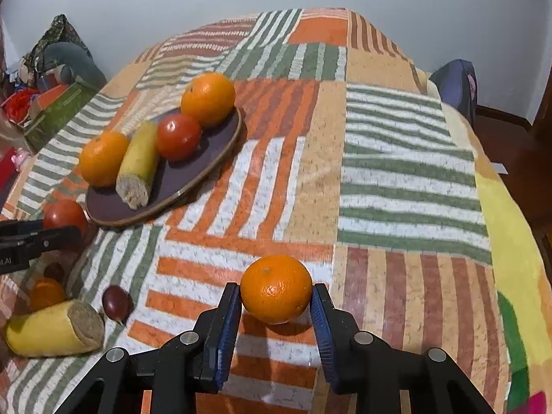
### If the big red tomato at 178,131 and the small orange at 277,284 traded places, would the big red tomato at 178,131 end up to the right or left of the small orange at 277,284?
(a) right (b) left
a

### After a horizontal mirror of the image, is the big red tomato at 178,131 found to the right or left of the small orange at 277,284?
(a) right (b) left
a

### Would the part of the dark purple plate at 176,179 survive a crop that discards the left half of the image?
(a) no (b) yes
a

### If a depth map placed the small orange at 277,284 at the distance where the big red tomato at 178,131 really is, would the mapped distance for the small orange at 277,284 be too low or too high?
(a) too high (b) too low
a

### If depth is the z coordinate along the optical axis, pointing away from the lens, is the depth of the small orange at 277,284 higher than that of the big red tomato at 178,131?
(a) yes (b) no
b

